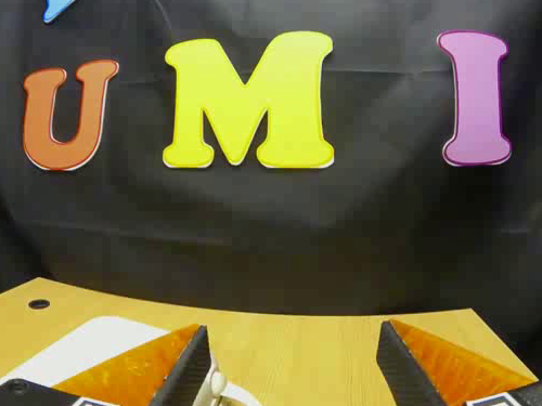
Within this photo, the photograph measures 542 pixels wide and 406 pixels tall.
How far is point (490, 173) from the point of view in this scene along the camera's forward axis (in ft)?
1.71

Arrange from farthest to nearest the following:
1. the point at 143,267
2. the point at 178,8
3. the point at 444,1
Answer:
the point at 143,267 > the point at 178,8 > the point at 444,1

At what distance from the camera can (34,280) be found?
2.447 ft

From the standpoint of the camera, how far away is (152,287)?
2.282 feet

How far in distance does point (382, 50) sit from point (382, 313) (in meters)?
0.56

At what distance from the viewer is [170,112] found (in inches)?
23.65

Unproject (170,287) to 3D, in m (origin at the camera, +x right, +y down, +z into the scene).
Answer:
(-0.214, 0.205, 0.688)

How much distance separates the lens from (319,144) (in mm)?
562

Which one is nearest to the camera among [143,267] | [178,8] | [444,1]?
[444,1]

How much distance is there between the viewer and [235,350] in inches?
22.36

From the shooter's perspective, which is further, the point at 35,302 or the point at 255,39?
the point at 35,302

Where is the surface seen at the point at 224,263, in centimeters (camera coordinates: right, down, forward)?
(-9.0, 13.4, 65.5)

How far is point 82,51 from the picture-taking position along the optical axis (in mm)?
612

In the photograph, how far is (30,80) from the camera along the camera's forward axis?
0.64 m

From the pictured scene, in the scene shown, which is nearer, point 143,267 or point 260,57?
point 260,57

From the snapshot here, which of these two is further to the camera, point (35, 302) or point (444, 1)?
point (35, 302)

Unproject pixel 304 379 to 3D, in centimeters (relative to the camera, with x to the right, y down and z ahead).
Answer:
(4.6, 32.2, 48.2)

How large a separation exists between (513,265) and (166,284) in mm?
718

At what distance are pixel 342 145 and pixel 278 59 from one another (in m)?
0.20

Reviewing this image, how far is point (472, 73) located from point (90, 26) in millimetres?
793

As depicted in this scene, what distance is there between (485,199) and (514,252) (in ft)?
0.51

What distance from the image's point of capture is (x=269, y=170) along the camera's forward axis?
1.925ft

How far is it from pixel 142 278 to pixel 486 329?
70.8 cm
